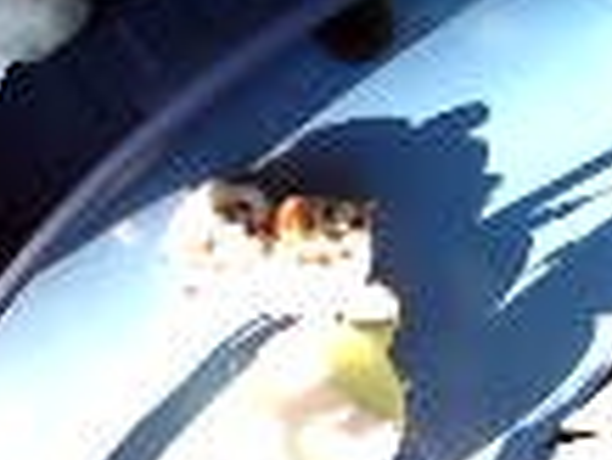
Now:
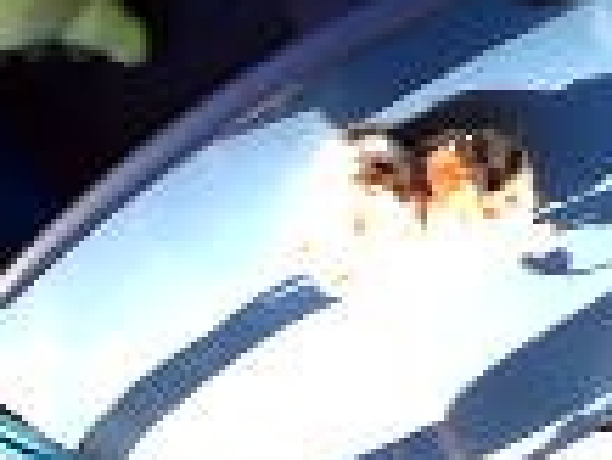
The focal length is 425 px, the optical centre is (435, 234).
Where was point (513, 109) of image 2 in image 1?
[372, 160]
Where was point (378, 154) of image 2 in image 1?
[229, 222]
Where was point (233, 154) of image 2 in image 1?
[128, 243]
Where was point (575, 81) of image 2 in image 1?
[424, 119]
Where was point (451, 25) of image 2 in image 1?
[289, 101]
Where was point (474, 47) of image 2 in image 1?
[313, 115]
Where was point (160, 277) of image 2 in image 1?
[89, 356]
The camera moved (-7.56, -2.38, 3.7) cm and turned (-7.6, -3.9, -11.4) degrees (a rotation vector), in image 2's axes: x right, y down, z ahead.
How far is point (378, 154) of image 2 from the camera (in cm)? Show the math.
In image 1: (229, 222)
Lens distortion: too large to triangulate
Estimated depth ≈ 21.8 cm
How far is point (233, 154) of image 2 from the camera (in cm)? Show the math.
In image 1: (128, 243)
Lens distortion: too large to triangulate
Estimated depth ≈ 24.2 cm
